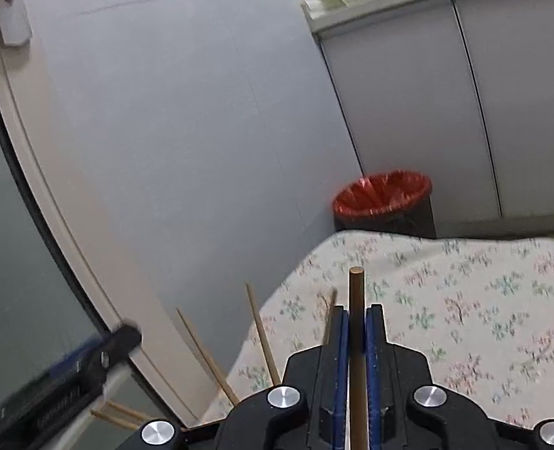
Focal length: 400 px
**Question:** Estimate the camera's range to the surface at (384,32). Tell me briefly.
**Answer:** Somewhere near 0.952 meters.

**Question:** What's the depth to the surface at (44,65)? Tell me briefly.
**Answer:** Approximately 0.374 meters.

**Question:** Taking the surface at (98,245) as the reference, how far behind it is the surface at (487,5) in depth? Tell me briefly.
**Answer:** 0.340 meters farther.

**Question:** Work out how far the surface at (548,343) is from the camera's viewpoint. Answer in a sentence.
**Answer:** It's roughly 0.365 meters from the lens.

**Question:** How far into the scene is the surface at (484,159), counting from the camera? Tell me briefly.
**Answer:** Roughly 0.976 meters from the viewpoint.

